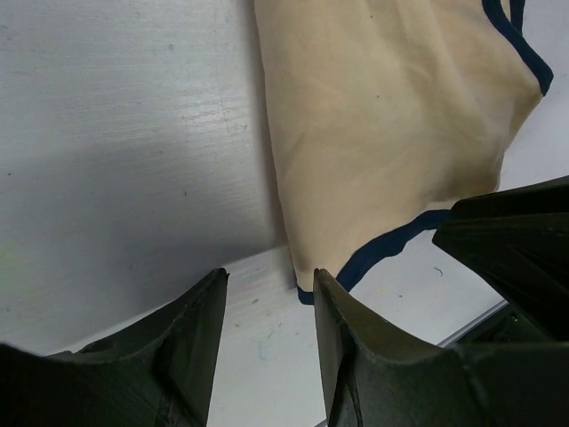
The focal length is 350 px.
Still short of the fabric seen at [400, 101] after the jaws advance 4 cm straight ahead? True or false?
True.
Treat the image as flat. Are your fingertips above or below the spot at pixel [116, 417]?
Above.
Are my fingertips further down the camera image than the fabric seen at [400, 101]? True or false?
True.
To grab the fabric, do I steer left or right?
Right.
